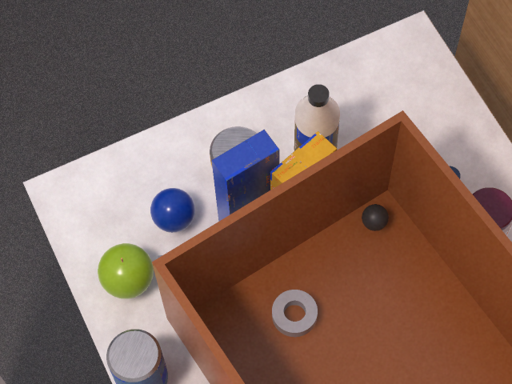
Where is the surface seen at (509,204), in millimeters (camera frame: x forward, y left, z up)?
(1634, -358, -18)

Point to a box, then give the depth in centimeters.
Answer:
(244, 173), 156.3 centimeters

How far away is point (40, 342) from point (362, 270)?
3.673 ft

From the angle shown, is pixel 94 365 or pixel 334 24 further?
pixel 334 24

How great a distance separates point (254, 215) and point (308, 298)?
0.659 feet

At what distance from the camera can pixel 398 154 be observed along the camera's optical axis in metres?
1.640

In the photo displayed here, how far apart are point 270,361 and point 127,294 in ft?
0.737

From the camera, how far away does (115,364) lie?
154.0cm

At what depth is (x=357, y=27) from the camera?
9.651 ft

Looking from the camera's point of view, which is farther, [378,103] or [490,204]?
[378,103]

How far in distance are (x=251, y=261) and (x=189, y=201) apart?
13.3 cm

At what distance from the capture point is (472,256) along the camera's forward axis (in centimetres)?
160.0

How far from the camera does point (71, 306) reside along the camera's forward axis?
2631mm

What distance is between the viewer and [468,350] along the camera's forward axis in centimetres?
165.0

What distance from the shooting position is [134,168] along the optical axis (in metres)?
1.789

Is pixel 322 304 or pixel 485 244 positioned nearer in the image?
pixel 485 244

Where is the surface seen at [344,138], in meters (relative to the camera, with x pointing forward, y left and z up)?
(1.805, -0.138, 0.084)

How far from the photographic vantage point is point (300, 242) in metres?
1.721

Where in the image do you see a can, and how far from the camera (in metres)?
(136, 358), 1.543 metres
